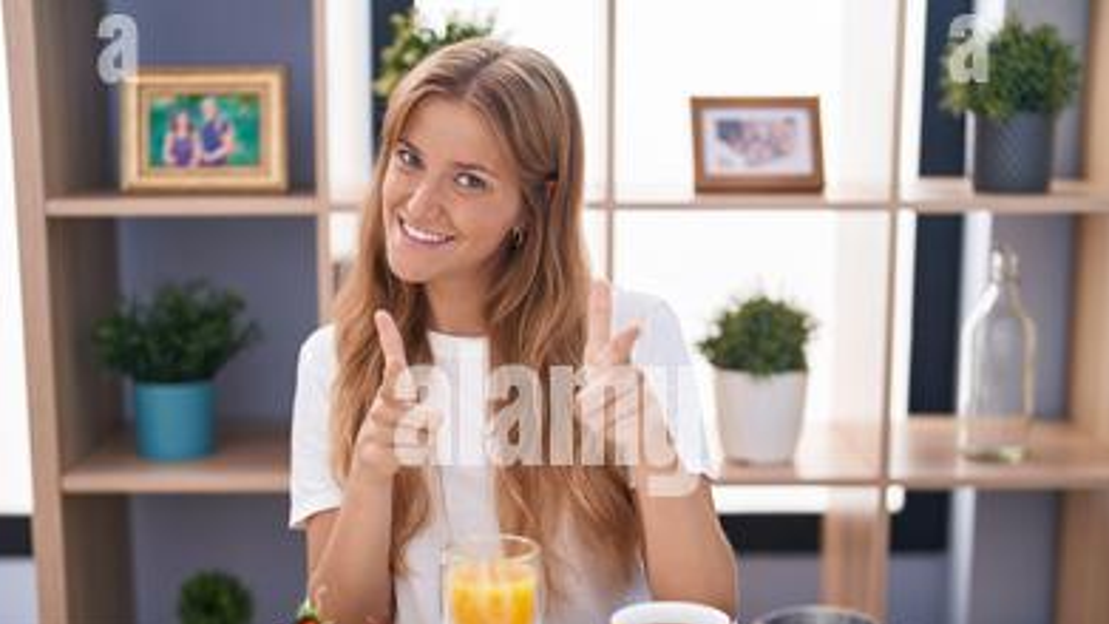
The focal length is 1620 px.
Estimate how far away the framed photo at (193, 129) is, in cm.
285.0
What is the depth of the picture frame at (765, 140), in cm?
285.5
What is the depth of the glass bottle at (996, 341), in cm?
287.3
